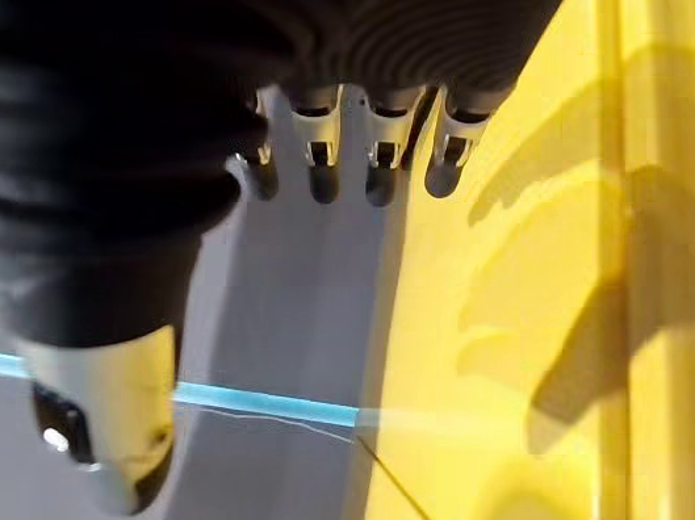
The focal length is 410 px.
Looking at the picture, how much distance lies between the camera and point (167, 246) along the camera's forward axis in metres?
0.062

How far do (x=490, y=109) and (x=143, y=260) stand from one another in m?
0.104

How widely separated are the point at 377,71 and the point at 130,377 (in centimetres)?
7.8

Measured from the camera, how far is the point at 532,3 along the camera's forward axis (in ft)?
0.270

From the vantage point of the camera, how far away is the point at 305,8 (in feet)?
0.209

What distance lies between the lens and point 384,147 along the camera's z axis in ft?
0.527

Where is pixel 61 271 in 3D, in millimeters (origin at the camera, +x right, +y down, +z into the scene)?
(-41, 2, 59)

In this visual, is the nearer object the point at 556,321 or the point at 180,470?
the point at 556,321

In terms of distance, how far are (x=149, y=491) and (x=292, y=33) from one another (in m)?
0.099

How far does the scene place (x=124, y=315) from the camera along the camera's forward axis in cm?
6.4

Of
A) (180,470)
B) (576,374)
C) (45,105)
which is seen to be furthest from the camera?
(180,470)

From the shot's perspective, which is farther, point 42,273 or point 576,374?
point 576,374

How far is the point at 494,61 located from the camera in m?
0.094

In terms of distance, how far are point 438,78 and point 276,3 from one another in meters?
0.048

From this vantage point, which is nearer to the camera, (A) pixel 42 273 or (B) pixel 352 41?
(A) pixel 42 273

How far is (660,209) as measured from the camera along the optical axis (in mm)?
144

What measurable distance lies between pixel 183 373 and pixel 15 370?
0.266 metres

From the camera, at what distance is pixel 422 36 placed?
3.28 inches

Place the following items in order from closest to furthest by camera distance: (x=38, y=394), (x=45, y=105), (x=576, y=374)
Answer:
(x=45, y=105), (x=38, y=394), (x=576, y=374)

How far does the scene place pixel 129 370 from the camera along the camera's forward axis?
0.069 metres

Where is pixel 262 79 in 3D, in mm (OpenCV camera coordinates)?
(-13, -28, 65)

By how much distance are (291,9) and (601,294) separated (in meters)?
0.135

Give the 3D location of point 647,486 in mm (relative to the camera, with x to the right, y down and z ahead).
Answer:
(88, 67, 121)
